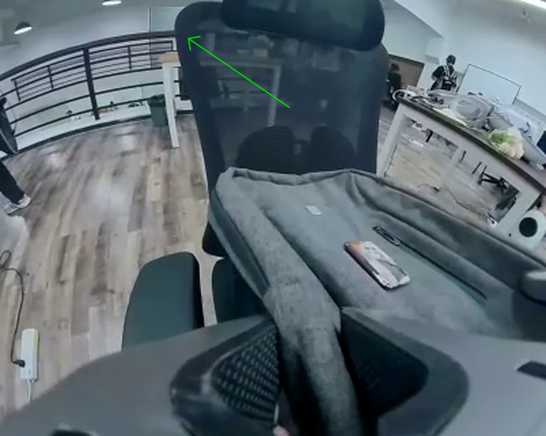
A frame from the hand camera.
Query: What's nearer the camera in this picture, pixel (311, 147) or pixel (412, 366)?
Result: The nearer to the camera, of pixel (311, 147) and pixel (412, 366), is pixel (412, 366).
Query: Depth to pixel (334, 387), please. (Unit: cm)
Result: Relative to the camera, pixel (334, 387) sits at a depth of 7.9 cm.
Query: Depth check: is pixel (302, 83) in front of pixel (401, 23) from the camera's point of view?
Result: yep
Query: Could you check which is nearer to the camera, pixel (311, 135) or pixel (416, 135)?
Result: Of pixel (311, 135) and pixel (416, 135), the lower depth value goes to pixel (311, 135).
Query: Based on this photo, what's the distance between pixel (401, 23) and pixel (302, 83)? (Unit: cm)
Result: Measured in 3D, the distance from pixel (401, 23) to pixel (302, 83) is 536.9 cm.
